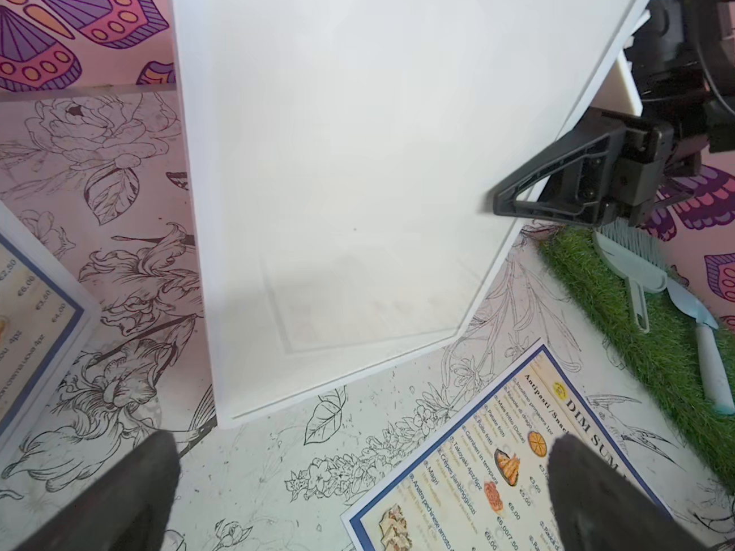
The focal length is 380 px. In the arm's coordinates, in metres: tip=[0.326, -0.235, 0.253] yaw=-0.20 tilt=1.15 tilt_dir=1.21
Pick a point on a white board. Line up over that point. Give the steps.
White board: at (397, 43)
Where the gripper would land: (255, 519)
Offset right in the image ≈ 0.002 m
Offset up in the image ≈ 0.134 m
Image right, in the arm's axes = (cos(yaw), sin(yaw)) = (cos(-0.20), sin(-0.20)) = (0.980, -0.199)
Image up, in the arm's axes = (-sin(yaw), cos(yaw)) = (0.199, 0.980)
Move = offset right * image right + offset up * image up = 0.002 * (0.980, -0.199) + 0.134 * (0.199, 0.980) = (0.029, 0.131) m
New position = tip + move = (0.326, -0.235) + (0.029, 0.131) = (0.355, -0.104) m
Length of the move = sqrt(0.029^2 + 0.131^2) = 0.134 m
Lined up to begin with (within 0.02 m)? 0.134 >= 0.02, so no
